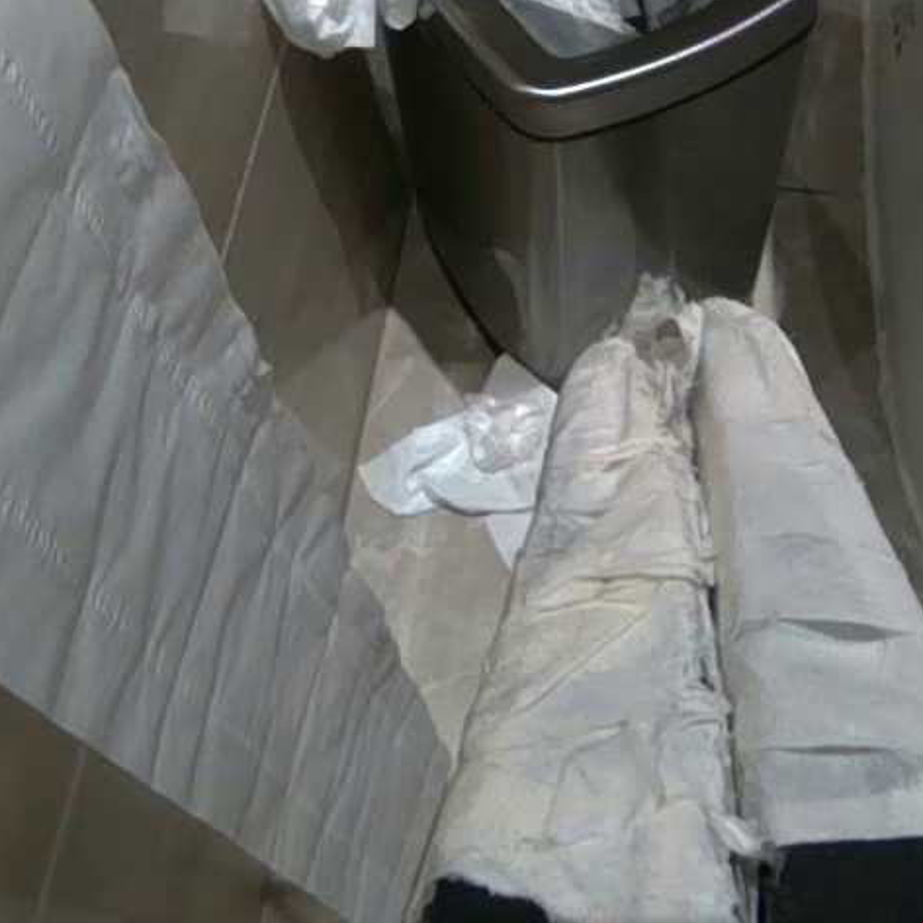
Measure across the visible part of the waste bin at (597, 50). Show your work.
Physical span ≈ 22.4 cm
Endpoints: (395, 93), (817, 5)
Span in pixels = √((817 − 395)² + (93 − 5)²) = 431 px
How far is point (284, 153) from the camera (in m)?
0.628
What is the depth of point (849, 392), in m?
0.825
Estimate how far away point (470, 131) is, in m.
0.627
